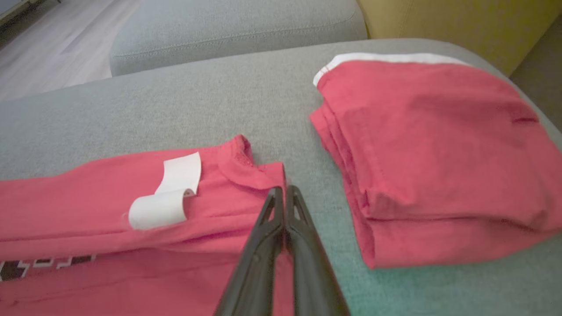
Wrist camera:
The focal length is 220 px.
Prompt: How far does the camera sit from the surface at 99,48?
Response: 48.1 in.

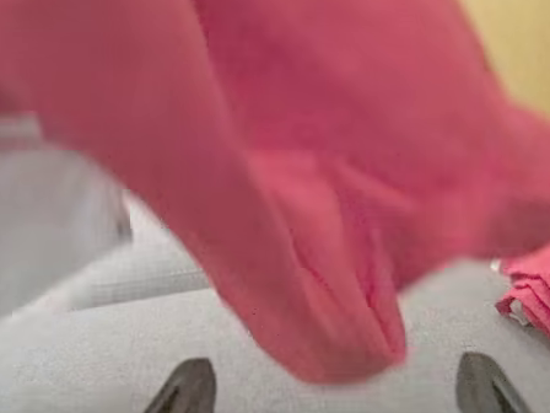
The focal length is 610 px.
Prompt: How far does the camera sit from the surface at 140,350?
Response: 14.9 in.

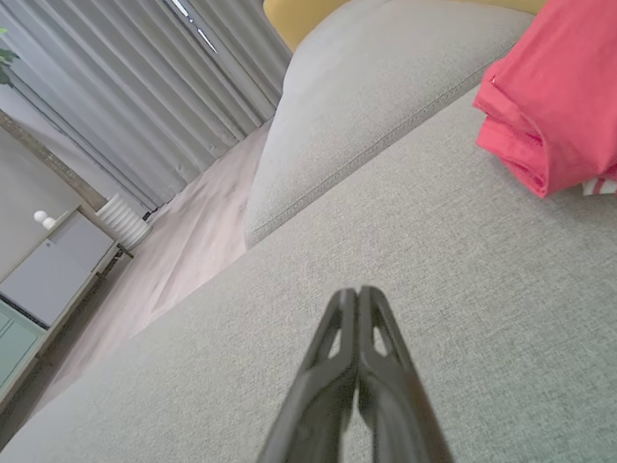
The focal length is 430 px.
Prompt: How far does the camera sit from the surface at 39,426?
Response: 20.8 in.

